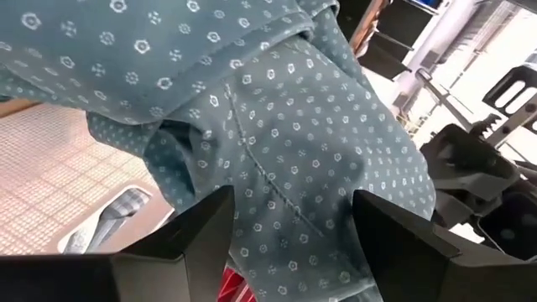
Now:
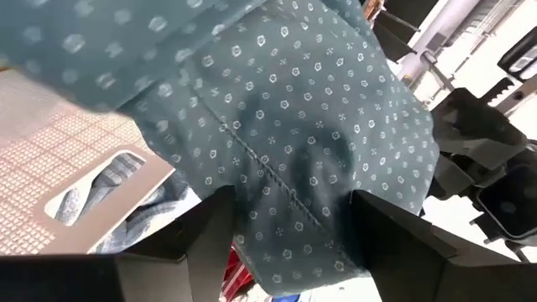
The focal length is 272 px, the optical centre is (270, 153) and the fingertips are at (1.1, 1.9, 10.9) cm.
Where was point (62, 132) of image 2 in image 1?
[73, 170]
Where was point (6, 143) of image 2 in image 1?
[22, 183]
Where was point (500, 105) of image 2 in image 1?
[490, 138]
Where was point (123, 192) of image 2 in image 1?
[132, 228]
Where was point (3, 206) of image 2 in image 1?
[19, 246]
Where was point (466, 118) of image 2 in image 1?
[459, 155]
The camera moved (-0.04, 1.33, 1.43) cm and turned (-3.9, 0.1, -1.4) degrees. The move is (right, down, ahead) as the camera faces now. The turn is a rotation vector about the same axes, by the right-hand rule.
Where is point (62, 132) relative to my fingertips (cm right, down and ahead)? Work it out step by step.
Same point in image 1: (73, 170)
Lens distortion: small
Without the rotation = (73, 170) rotated by (3.9, -0.1, 1.4) degrees = (72, 147)
Disparity in y = 147 - 132 = 15 px
Pixels from centre = 147 - 153 = -6 px
Depth = (focal length × move down - pixels from centre × move ahead) / disparity = (272 × 1.33 - (-6) × 1.43) / 15 = (361.76 - (-8.58)) / 15 = 370.34 / 15 = 24.7 cm
Right of the camera ≈ -19.1 cm
Down from the camera ≈ -1.9 cm
From the fingertips = (right, down, depth) - fingertips = (-19.1, -1.9, 24.7) - (1.1, 1.9, 10.9) = (-20.2, -3.8, 13.8) cm
Between the fingers? no
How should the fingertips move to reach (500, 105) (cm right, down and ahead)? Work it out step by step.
Same point in image 1: (490, 138)
Lens distortion: small
Without the rotation = (490, 138) rotated by (3.9, -0.1, 1.4) degrees = (491, 125)
Disparity in y = 125 - 105 = 20 px
Pixels from centre = 125 - 153 = -28 px
Depth = (focal length × move down - pixels from centre × move ahead) / disparity = (272 × 1.33 - (-28) × 1.43) / 20 = (361.76 - (-40.04)) / 20 = 401.8 / 20 = 20.1 cm
Right of the camera ≈ 17.3 cm
Down from the camera ≈ -3.6 cm
From the fingertips = (right, down, depth) - fingertips = (17.3, -3.6, 20.1) - (1.1, 1.9, 10.9) = (16.2, -5.5, 9.2) cm
Between the fingers? no
